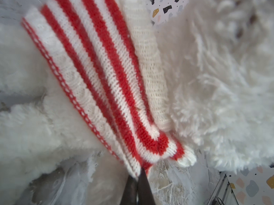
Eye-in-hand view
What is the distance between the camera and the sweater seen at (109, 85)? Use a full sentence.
The distance between the lens and the sweater seen at (109, 85) is 3.4 in.
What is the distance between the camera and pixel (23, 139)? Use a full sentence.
The distance between the lens and pixel (23, 139) is 3.6 in.
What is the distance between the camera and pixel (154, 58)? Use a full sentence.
The distance between the lens and pixel (154, 58) is 3.3 in.
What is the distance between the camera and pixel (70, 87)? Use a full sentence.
The distance between the lens and pixel (70, 87) is 3.5 in.
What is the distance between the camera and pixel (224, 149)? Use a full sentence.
The distance between the lens and pixel (224, 149) is 3.0 in.
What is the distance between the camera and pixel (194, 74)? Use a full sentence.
The distance between the lens and pixel (194, 74) is 2.6 in.
